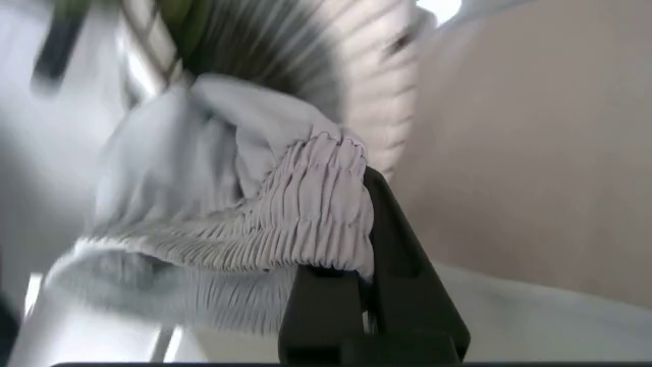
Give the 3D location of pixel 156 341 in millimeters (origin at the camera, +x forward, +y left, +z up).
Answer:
(719, 367, -349)

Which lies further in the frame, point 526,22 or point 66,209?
point 526,22

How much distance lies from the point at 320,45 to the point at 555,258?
2.202ft

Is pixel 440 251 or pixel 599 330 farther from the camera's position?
pixel 440 251

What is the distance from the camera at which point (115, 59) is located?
669 mm

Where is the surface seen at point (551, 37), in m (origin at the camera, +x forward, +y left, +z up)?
(0.863, -0.606, 0.385)

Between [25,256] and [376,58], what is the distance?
0.71 metres

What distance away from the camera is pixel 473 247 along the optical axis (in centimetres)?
84.5

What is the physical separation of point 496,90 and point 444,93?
0.525 feet

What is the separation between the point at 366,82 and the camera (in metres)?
0.53

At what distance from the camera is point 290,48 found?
0.64 m

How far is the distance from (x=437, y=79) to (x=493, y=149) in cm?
33.1

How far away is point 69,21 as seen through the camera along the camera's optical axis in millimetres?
613

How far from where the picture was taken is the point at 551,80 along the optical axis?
83.2 cm

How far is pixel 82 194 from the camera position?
639 mm

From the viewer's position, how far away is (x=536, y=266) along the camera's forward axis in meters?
0.73

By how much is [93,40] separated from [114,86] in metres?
0.09

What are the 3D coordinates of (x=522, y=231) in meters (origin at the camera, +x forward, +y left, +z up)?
(0.777, -0.473, -0.118)

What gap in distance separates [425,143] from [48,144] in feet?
3.09

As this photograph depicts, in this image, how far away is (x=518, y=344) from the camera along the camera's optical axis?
730mm
